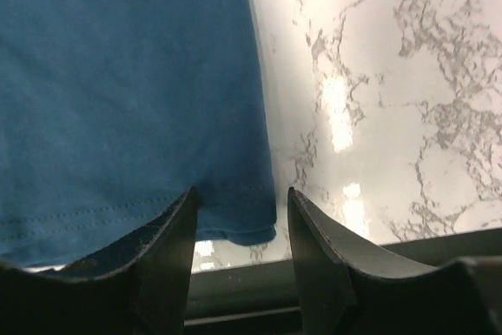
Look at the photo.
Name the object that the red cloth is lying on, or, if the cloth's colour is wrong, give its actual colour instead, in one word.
Blue

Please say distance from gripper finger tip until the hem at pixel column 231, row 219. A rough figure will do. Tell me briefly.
Roughly 1 cm.

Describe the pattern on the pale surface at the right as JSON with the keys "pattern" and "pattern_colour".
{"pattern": "marble-like veins", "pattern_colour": "grey"}

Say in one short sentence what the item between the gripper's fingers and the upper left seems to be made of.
It seems to be made of woven fabric.

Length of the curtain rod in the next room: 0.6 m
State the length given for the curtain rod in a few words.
0.6 m

